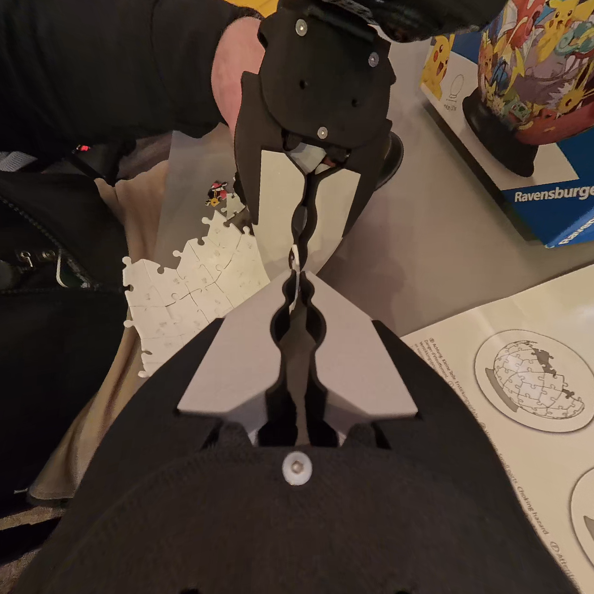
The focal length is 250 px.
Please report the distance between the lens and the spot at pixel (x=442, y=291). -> About 17 cm.
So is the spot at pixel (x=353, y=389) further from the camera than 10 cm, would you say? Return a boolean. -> False
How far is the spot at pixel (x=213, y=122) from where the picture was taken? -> About 21 cm.
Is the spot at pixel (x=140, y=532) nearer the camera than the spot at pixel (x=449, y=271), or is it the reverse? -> The spot at pixel (x=140, y=532).
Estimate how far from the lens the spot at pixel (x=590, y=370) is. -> About 12 cm.
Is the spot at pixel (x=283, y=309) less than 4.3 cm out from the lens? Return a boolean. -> False
